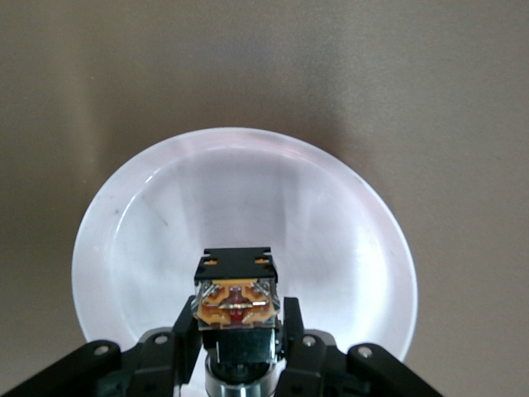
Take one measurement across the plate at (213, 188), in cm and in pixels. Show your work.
Physical span ≈ 17.4 cm
Opposite edges: (77, 235), (408, 247)
Span in the image = √((408 − 77)² + (247 − 235)²) = 331 px
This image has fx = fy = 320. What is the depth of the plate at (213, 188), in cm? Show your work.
Distance = focal length × physical span ÷ span in the image = 320 × 17.4 ÷ 331 = 16.8 cm
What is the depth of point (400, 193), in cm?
16.7
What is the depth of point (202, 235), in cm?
18.0
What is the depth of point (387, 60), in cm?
15.3
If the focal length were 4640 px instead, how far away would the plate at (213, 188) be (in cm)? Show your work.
Distance = focal length × physical span ÷ span in the image = 4640 × 17.4 ÷ 331 = 243.9 cm
